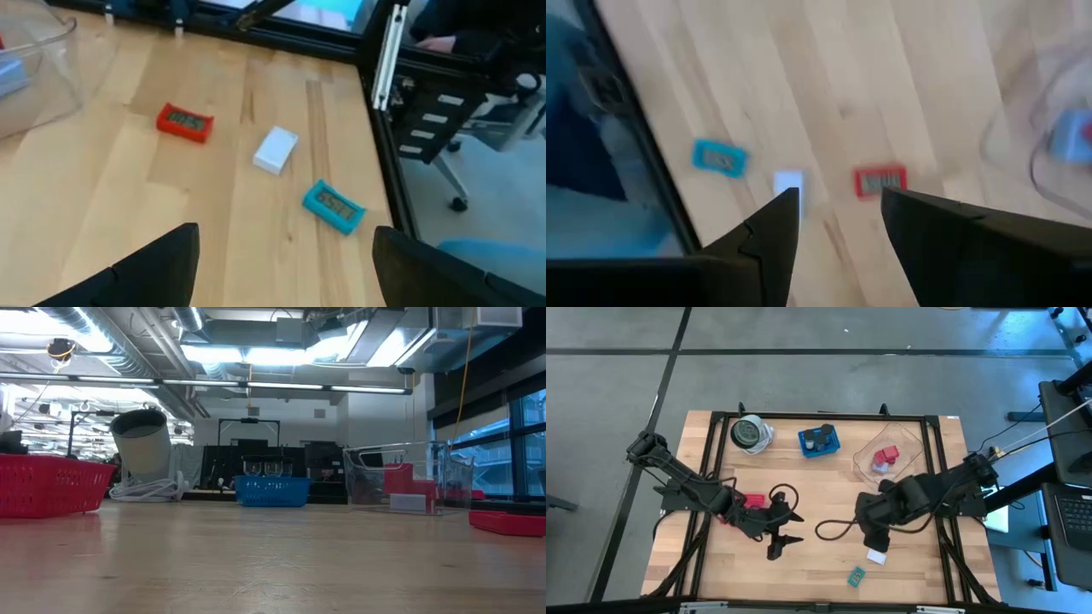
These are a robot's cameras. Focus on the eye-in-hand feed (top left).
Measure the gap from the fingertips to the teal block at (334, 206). 0.302 m
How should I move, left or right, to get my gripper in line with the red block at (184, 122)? left
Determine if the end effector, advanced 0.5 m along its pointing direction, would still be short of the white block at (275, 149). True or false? false
